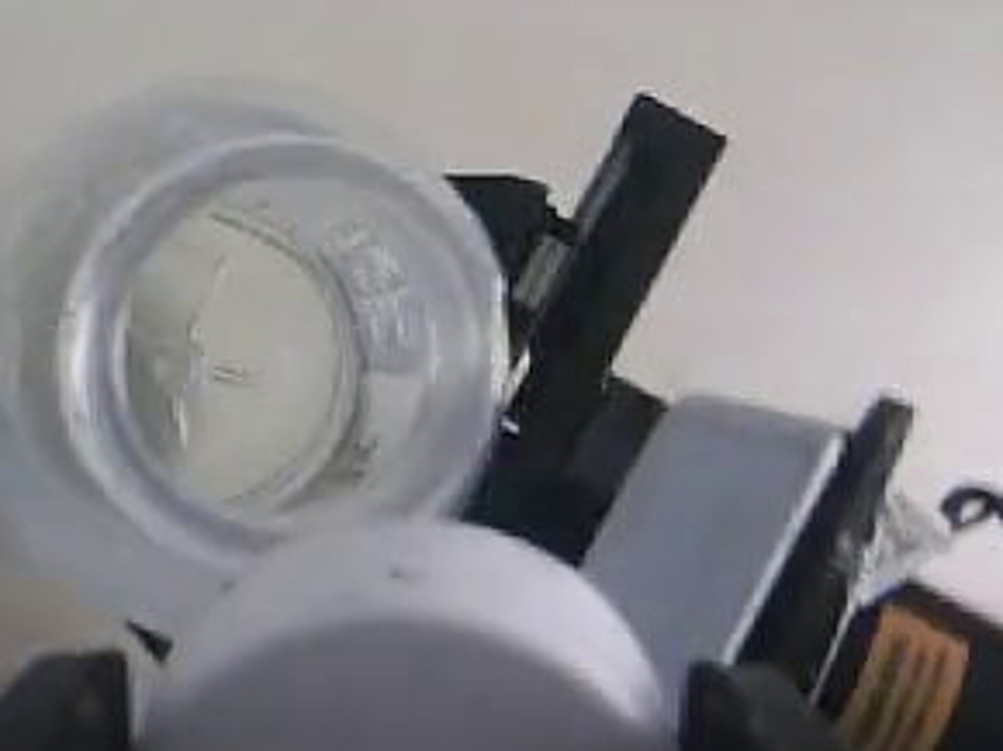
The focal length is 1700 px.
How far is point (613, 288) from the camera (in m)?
0.285
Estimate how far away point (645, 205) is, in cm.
29.0
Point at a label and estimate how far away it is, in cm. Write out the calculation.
Position in the image: (904, 697)
Opposite edges: (857, 685), (946, 722)
Apparent size = √((946 - 857)² + (722 - 685)²) = 96 px
Actual size ≈ 1.4 cm
Distance from the camera = focal length × actual size / apparent size = 1700 × 1.4 / 96 = 24.8 cm
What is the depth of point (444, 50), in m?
0.399
